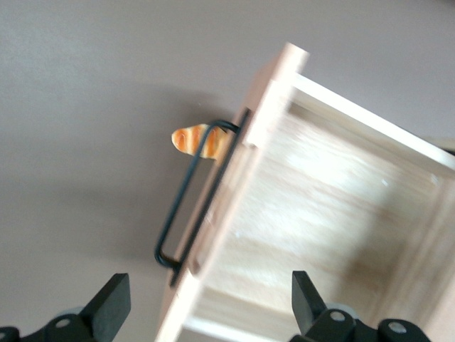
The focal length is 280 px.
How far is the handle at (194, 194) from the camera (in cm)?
28.7
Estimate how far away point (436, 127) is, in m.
0.594
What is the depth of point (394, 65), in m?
0.556
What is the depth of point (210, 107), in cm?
52.5
